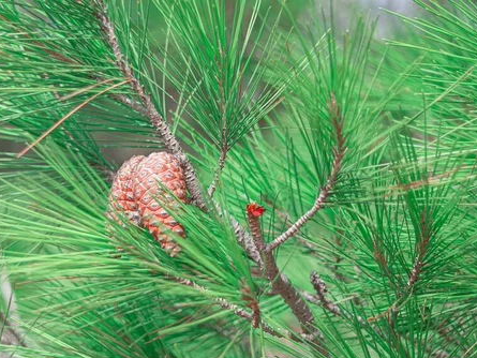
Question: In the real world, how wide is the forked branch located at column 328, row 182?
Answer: The forked branch located at column 328, row 182 is approximately 0.6 cm in width.

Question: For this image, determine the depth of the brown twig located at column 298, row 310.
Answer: The distance from the camera to the brown twig located at column 298, row 310 is 72.3 cm.

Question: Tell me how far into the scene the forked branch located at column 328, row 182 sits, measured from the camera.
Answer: From the viewpoint of this photo, the forked branch located at column 328, row 182 is 65.6 cm away.

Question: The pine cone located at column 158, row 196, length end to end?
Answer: The real-world length of the pine cone located at column 158, row 196 comes to approximately 7.2 cm.

